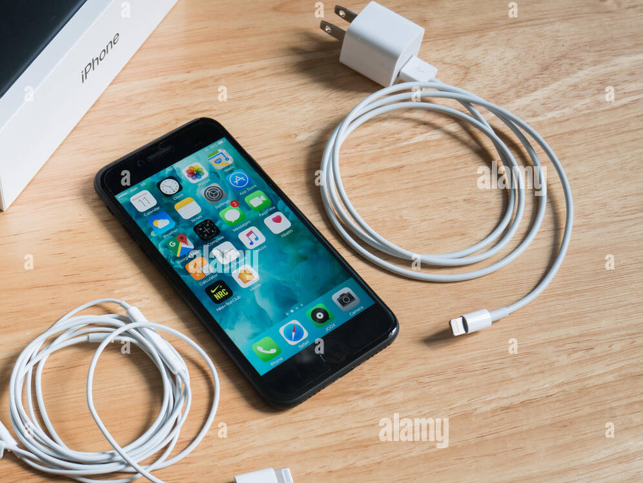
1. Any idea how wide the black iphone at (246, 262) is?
~6.6 cm
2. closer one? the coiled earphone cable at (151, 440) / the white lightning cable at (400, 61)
the coiled earphone cable
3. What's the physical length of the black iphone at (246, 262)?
~15.0 cm
